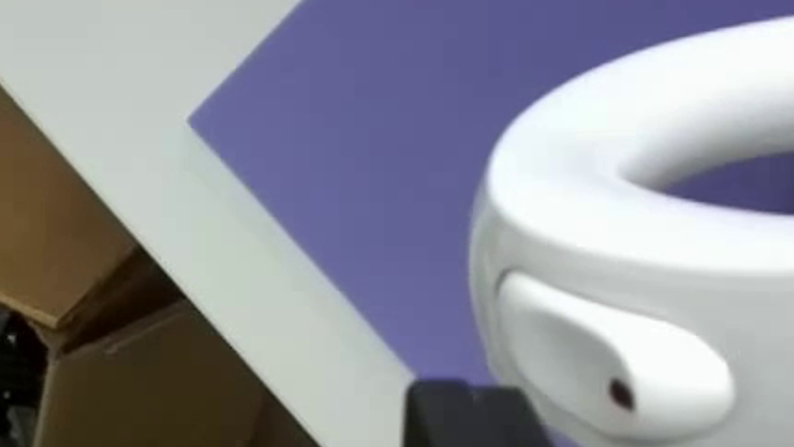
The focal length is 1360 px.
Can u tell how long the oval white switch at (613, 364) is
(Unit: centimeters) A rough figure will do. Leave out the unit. 3
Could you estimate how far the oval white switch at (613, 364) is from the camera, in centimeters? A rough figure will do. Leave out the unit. 17
